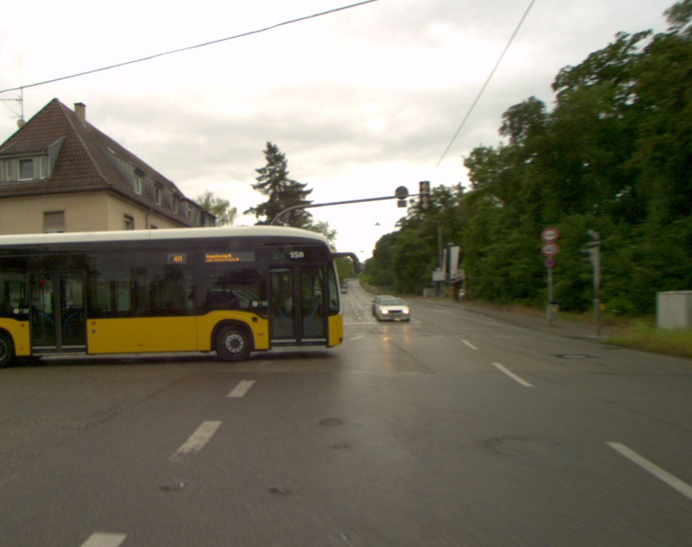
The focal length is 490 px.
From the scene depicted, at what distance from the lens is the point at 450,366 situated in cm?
1073

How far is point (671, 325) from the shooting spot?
49.2 feet

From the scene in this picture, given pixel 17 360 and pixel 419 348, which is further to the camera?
pixel 419 348

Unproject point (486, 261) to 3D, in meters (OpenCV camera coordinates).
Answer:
(11.74, -0.87, 49.30)

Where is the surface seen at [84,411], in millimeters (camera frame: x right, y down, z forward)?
(-3993, 2089, 6710)

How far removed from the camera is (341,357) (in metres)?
12.4

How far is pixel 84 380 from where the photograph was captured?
9.54 meters

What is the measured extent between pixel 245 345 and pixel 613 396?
7.53m

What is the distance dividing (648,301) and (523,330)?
8.37 metres

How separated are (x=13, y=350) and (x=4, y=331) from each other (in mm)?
529

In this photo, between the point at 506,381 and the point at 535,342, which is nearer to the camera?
the point at 506,381

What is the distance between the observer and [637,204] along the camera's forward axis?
42232mm

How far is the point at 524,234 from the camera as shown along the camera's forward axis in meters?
40.3

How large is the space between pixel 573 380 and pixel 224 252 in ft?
24.1

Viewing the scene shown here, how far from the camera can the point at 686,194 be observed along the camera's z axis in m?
27.9

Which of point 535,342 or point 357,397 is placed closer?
point 357,397

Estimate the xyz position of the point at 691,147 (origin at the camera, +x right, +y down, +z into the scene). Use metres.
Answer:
(15.61, -5.80, 28.71)

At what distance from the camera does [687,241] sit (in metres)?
26.0

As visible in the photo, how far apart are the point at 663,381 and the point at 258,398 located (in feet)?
22.8

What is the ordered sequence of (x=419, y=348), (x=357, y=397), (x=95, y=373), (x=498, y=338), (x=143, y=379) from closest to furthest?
(x=357, y=397) → (x=143, y=379) → (x=95, y=373) → (x=419, y=348) → (x=498, y=338)

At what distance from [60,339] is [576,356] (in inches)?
484

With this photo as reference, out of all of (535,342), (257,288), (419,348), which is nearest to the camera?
(257,288)

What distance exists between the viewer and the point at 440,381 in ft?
29.4
